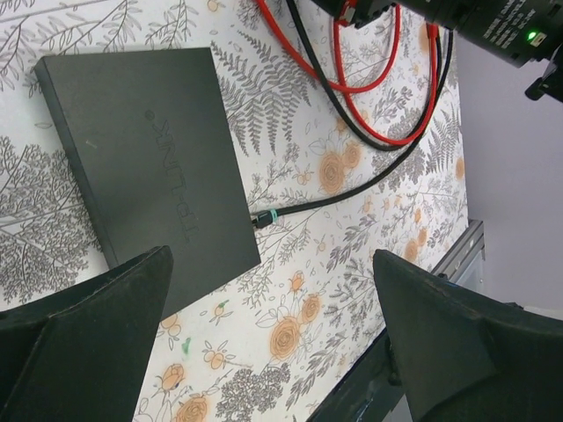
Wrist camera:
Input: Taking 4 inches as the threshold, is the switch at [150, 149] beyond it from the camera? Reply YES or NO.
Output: YES
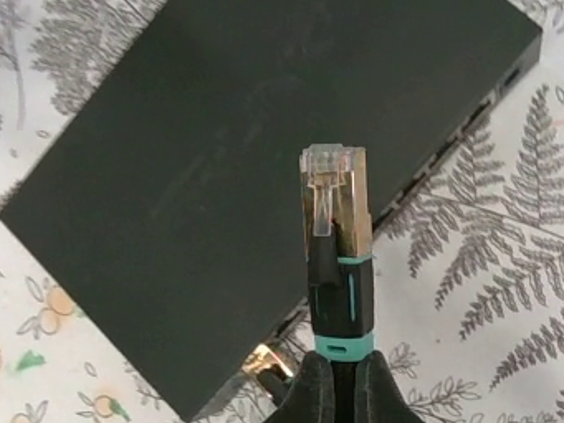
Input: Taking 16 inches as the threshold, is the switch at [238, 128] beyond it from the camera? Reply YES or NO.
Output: NO
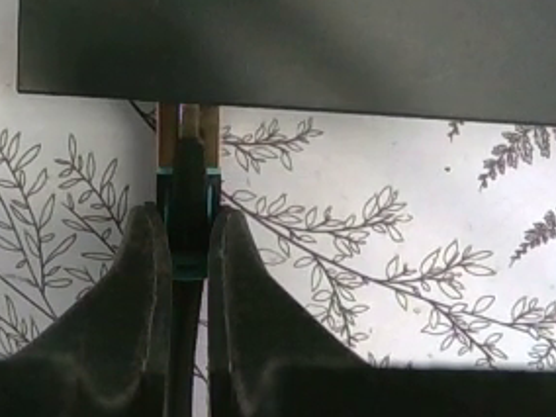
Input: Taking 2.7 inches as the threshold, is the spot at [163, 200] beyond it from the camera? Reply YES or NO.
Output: YES
